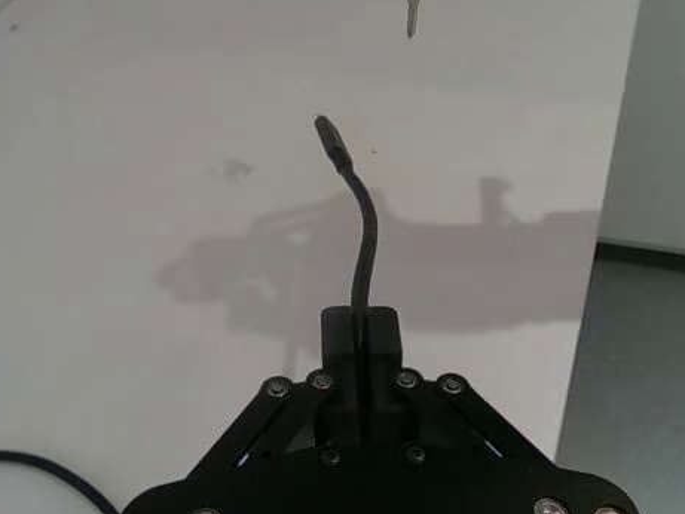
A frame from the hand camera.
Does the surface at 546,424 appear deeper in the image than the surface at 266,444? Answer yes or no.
yes
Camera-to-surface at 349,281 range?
298 mm
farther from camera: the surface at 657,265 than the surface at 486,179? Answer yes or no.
yes
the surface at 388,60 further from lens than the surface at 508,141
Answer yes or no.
yes
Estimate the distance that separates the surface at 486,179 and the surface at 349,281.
100 mm
